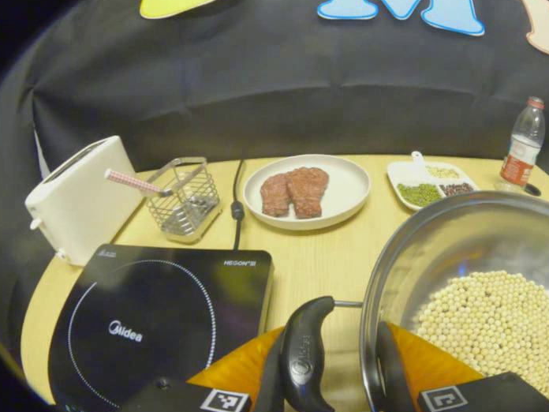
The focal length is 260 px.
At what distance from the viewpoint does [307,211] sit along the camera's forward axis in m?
0.380

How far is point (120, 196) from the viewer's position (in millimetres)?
446

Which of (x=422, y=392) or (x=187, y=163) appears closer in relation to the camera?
(x=422, y=392)

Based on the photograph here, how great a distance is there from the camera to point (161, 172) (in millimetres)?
392

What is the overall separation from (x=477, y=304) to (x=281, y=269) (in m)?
0.231

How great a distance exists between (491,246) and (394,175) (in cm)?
27.4

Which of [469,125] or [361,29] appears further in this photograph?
[469,125]

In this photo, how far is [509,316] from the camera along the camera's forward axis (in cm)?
13.0

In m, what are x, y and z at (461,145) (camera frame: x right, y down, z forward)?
(0.418, -0.170, 0.451)

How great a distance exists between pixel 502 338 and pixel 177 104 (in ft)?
2.288

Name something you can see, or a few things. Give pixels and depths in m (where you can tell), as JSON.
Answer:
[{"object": "white toaster", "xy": [77, 200]}, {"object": "induction cooktop", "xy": [156, 318], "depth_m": 0.208}, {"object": "wire basket", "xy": [184, 196]}]

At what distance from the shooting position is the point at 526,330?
0.109 meters

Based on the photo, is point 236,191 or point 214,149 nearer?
point 236,191

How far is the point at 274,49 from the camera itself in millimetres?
418

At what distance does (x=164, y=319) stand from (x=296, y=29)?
558 mm

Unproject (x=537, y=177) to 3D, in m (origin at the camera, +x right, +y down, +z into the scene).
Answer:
(0.639, -0.099, 0.367)

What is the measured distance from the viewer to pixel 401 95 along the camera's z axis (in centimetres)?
42.0

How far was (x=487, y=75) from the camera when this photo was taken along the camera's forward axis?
0.327 metres
